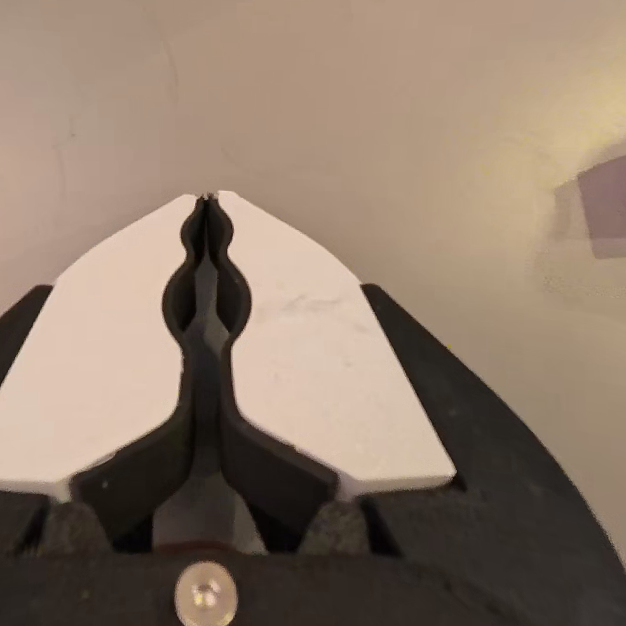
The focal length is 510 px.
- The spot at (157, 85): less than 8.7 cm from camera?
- no
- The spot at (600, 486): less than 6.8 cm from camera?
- no
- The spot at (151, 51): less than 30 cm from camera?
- yes
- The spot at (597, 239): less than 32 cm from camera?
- yes
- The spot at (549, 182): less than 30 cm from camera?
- yes
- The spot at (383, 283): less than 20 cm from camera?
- yes
